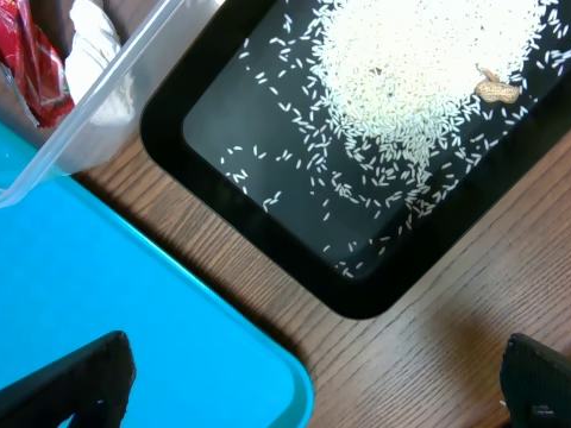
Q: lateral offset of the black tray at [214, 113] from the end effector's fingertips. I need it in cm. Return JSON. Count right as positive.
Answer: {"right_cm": -6.7}
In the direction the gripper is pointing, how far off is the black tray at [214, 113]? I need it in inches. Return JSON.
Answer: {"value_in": 7.2}
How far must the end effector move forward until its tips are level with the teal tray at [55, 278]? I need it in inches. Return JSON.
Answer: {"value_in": 6.2}
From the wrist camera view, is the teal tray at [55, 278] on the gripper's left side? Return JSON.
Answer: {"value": true}
